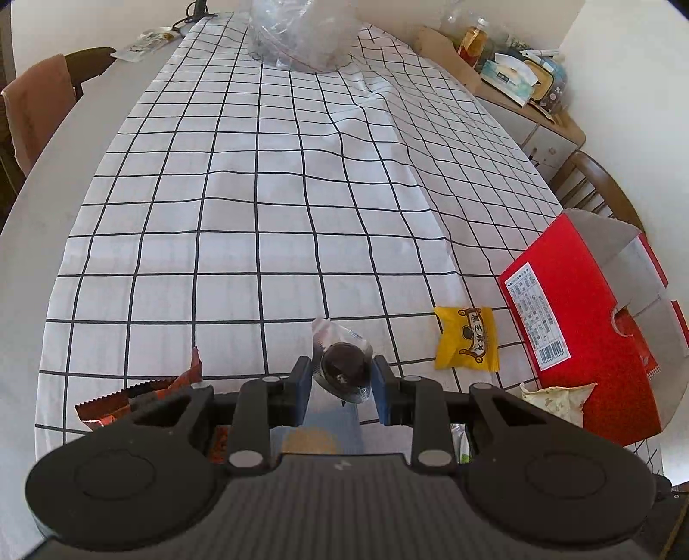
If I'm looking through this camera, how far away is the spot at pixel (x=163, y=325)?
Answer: 19.4 cm
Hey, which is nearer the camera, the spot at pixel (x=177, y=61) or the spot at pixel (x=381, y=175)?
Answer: The spot at pixel (x=381, y=175)
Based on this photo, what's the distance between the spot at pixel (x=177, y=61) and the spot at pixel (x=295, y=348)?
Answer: 52.8 cm
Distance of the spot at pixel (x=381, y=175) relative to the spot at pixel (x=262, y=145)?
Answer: 13.5 cm
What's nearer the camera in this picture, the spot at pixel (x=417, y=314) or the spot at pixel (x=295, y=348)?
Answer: The spot at pixel (x=295, y=348)
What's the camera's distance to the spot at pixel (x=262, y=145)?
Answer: 31.6 cm
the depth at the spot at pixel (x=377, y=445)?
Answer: 19.5 cm
